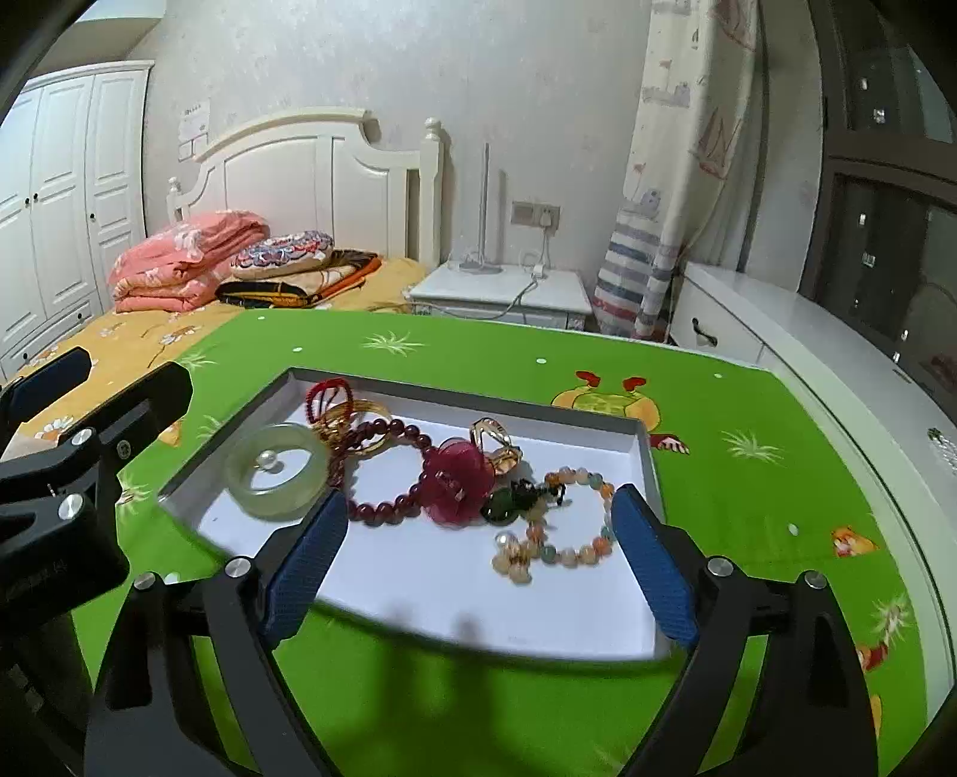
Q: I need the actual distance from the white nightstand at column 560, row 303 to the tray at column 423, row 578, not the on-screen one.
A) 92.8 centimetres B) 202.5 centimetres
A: A
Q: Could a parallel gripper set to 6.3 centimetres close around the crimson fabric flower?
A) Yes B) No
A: A
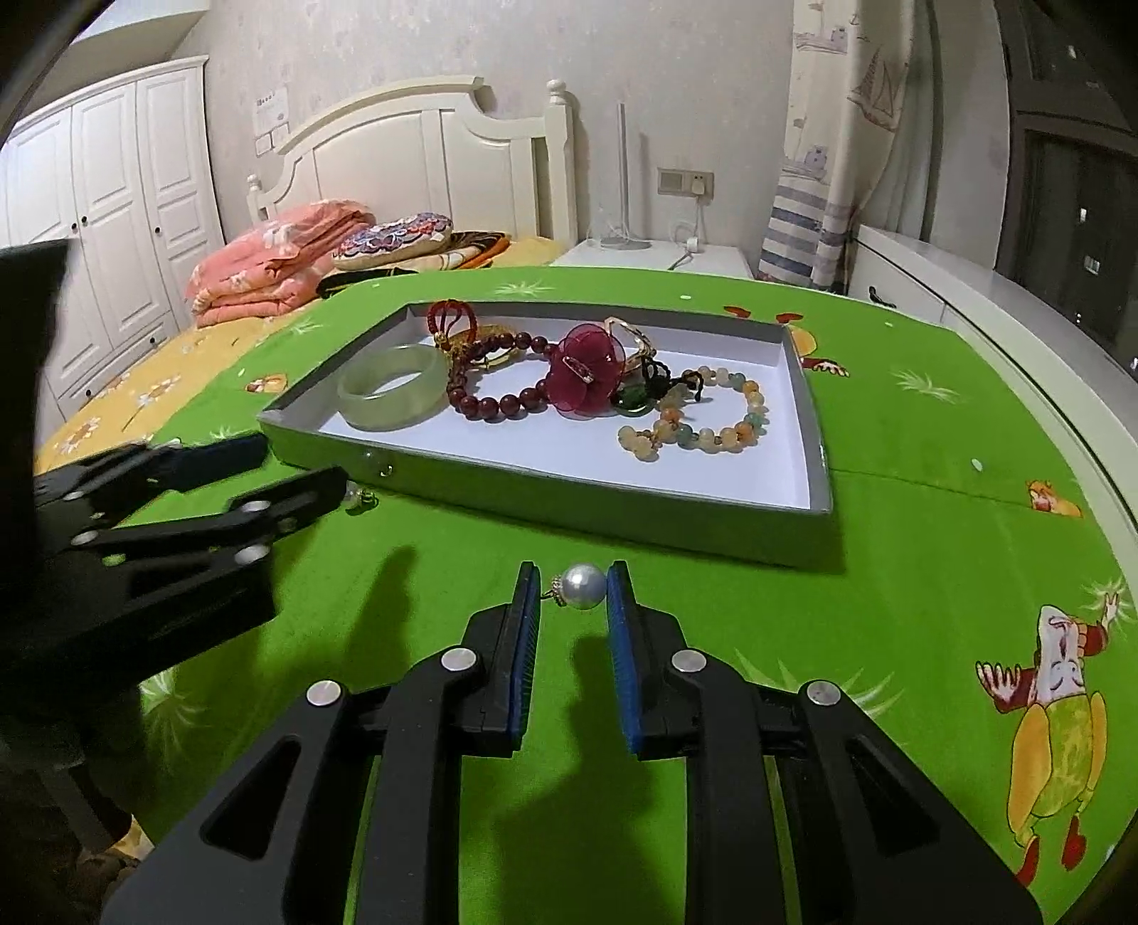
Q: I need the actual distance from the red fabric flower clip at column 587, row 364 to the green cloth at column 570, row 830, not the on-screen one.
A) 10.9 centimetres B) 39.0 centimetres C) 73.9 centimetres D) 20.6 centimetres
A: D
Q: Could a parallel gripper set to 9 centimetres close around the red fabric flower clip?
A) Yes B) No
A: A
